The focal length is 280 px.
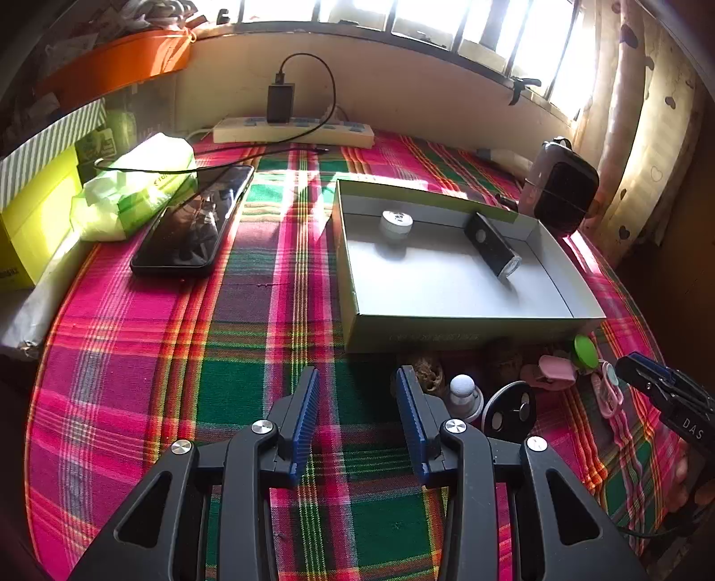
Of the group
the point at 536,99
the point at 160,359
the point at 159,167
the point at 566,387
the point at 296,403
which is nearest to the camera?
the point at 296,403

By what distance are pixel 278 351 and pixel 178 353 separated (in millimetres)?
62

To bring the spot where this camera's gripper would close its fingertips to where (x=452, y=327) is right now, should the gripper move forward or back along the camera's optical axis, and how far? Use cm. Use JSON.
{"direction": "forward", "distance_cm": 1.9}

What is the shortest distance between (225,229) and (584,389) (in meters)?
0.332

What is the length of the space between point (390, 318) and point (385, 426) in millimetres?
57

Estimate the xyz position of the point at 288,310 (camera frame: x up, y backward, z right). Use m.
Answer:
(-0.004, -0.171, -0.044)

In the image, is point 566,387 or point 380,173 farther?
point 380,173

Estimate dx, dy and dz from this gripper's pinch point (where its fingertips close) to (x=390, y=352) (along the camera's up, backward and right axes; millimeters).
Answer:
(5, -34, 21)

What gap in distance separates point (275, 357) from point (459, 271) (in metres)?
0.164

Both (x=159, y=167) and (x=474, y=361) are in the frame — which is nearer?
(x=474, y=361)

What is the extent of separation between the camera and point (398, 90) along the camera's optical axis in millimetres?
420

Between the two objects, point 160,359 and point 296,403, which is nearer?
point 296,403

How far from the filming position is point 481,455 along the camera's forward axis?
2.48 inches

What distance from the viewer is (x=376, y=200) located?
0.240 metres

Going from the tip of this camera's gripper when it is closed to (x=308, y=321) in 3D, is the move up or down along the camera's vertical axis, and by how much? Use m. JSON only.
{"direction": "up", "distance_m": 0.024}

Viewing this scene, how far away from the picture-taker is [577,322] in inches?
6.67

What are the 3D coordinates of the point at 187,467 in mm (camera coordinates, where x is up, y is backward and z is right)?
(-45, -55, -47)

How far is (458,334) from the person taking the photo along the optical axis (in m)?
0.156

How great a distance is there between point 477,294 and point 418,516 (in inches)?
6.69

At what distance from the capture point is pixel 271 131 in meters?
0.347

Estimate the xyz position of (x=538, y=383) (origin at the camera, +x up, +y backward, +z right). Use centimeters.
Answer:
(-5.6, -15.7, 12.7)

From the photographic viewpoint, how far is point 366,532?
9.7 cm

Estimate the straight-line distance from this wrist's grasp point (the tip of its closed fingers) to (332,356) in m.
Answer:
0.029

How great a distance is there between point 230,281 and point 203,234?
2.09 inches

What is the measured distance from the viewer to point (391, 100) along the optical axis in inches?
17.17

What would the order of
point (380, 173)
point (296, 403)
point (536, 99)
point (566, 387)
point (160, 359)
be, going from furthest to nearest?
point (536, 99) → point (380, 173) → point (566, 387) → point (160, 359) → point (296, 403)

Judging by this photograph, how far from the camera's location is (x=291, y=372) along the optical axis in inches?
5.72
